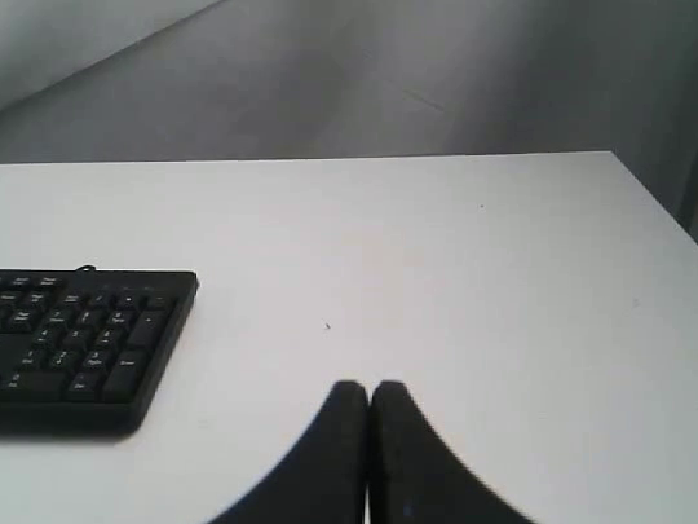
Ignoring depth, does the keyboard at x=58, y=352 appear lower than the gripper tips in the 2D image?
no

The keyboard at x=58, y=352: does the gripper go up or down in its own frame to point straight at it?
down

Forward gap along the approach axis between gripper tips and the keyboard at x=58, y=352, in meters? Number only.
0.241

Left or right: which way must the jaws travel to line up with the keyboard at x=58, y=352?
left

